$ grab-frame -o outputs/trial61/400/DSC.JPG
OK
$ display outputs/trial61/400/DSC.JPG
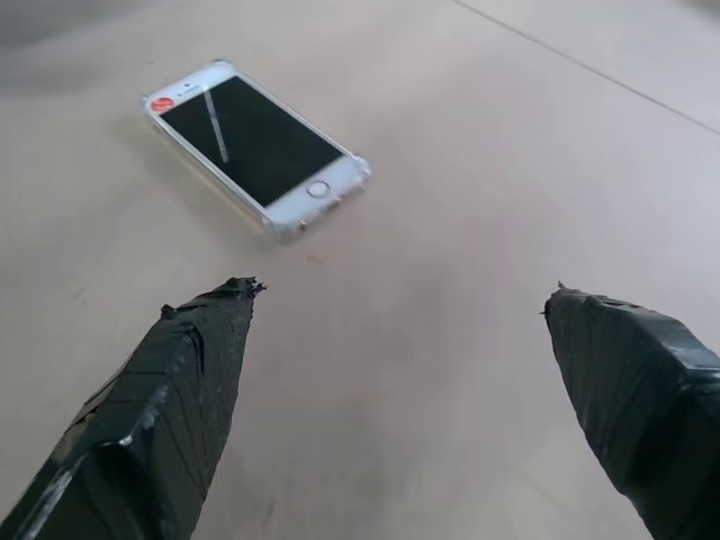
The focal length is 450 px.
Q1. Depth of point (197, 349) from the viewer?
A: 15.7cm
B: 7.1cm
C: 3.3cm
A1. B

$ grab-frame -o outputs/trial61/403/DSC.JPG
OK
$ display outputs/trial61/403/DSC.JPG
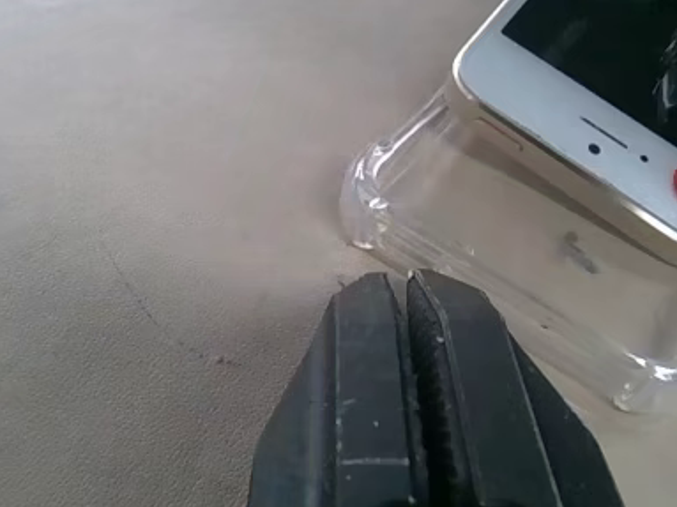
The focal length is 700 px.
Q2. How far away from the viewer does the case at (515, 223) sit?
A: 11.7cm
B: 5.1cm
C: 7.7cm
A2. A

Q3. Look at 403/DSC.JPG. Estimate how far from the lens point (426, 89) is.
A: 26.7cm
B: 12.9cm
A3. B

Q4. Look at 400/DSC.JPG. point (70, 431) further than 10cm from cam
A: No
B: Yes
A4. A

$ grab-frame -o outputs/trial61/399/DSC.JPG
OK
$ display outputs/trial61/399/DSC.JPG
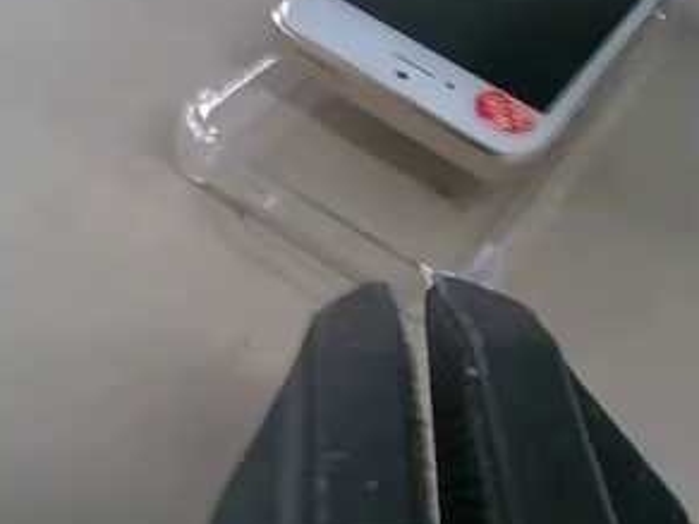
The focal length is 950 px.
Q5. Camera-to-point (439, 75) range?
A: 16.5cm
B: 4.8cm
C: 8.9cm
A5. A

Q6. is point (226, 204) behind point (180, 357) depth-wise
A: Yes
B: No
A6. A

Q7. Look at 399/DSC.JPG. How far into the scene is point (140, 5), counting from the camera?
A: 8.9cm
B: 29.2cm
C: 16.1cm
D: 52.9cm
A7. C

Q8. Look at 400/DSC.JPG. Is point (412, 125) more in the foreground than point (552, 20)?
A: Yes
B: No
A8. A

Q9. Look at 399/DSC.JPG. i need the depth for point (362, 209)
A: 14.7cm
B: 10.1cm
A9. A

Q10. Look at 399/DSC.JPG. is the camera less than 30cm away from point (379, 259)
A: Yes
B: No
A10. A

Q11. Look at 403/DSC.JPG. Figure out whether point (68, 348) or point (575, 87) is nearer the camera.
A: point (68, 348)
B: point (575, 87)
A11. A

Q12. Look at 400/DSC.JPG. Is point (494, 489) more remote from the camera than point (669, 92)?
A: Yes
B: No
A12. B

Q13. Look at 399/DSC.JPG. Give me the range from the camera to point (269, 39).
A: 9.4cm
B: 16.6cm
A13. B

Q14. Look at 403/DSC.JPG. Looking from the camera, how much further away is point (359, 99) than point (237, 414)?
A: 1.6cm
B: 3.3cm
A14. B

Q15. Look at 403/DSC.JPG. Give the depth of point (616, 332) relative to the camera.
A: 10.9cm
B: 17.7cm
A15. A

